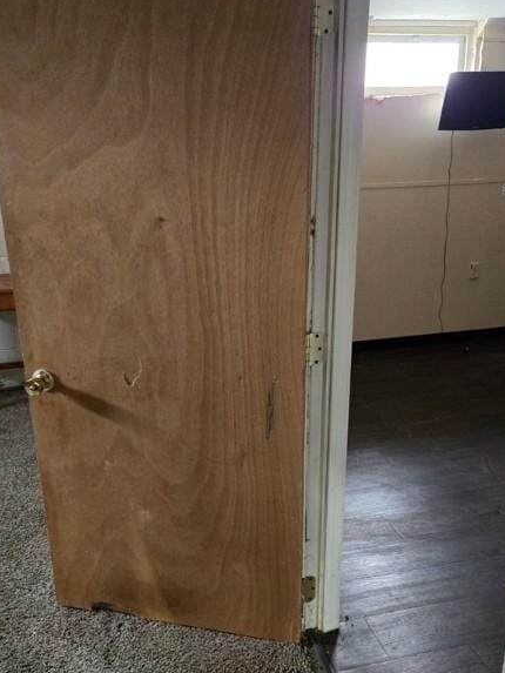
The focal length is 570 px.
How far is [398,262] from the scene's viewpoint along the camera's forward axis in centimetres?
423

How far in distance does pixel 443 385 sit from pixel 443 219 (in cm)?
129

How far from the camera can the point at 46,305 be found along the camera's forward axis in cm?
147

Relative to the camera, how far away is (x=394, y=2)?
3.31 m

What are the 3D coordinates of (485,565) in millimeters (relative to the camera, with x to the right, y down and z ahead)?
(859, 846, 2072)

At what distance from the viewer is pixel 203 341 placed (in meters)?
1.43

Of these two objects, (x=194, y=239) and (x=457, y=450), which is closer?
(x=194, y=239)

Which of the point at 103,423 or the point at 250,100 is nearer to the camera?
the point at 250,100

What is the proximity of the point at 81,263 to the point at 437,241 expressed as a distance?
134 inches

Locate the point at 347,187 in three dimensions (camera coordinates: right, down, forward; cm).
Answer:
(22, -35, 138)

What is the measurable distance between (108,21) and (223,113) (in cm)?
31

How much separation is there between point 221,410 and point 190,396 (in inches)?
3.5

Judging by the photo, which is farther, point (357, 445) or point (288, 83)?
point (357, 445)

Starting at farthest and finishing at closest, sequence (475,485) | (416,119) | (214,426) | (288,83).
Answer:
(416,119) > (475,485) > (214,426) > (288,83)

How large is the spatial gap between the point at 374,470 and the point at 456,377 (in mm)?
1433

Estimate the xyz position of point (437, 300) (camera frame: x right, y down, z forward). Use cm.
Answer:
(141, -27, 439)

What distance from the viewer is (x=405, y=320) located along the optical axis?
437 centimetres

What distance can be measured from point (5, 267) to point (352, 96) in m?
2.75

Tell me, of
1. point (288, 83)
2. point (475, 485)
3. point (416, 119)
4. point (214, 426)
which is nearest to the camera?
point (288, 83)

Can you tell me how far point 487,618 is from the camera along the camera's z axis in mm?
1827

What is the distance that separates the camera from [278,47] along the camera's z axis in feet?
4.01

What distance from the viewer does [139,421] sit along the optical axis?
5.05ft

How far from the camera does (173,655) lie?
65.1 inches
